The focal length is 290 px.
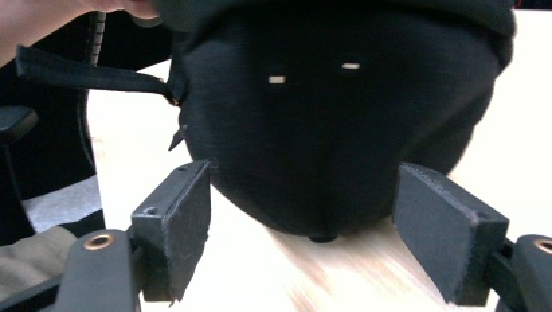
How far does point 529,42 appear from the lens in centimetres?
32.0

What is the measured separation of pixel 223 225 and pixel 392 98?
0.143 metres

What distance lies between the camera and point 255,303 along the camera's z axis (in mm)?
157

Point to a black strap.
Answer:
[90,73]

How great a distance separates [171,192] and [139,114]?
37.6cm

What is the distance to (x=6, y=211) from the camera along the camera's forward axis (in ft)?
1.369

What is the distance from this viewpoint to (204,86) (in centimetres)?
11.9

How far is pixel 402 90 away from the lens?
115mm

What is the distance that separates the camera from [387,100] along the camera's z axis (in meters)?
0.117

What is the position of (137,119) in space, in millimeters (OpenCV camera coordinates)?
(-189, -50, 396)

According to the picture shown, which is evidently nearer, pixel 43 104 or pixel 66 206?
pixel 43 104

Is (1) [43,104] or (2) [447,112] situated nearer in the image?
(2) [447,112]

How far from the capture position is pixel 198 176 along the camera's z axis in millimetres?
88

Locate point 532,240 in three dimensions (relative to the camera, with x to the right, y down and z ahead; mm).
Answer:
(56, 18, 64)

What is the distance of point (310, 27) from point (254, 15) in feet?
0.067

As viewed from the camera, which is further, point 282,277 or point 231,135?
point 282,277

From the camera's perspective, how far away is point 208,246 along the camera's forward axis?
195 mm

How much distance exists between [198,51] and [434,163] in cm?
12.0
